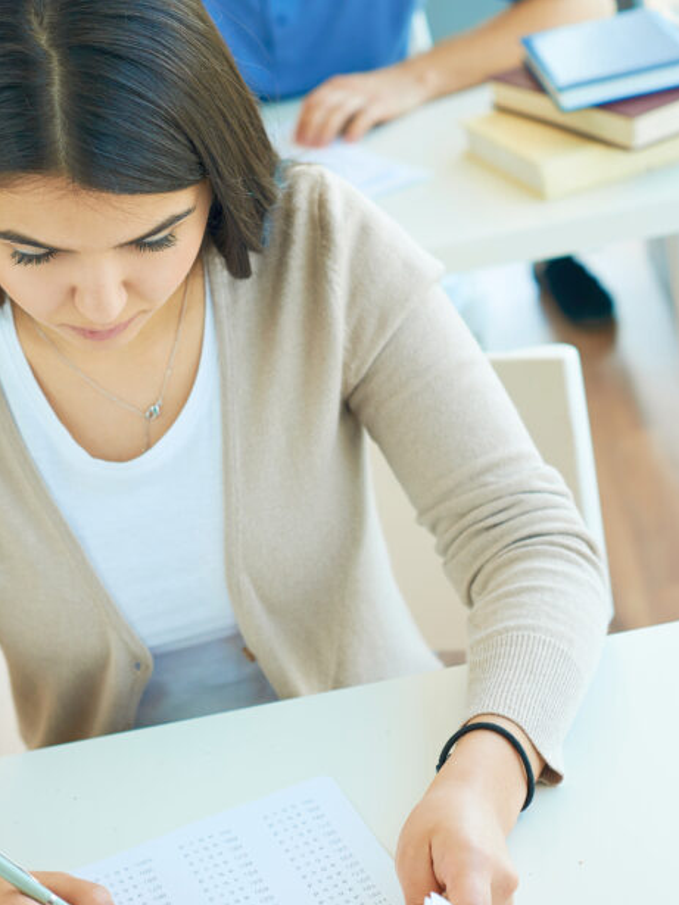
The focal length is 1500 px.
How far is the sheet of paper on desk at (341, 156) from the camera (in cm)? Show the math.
Edges: (262, 106), (407, 188)
Physical span ≈ 20.5 cm
Span in the image = √((407 − 262)² + (188 − 106)²) = 167 px
Distance = focal length × physical span / span in the image = 1500 × 20.5 / 167 = 184.1 cm
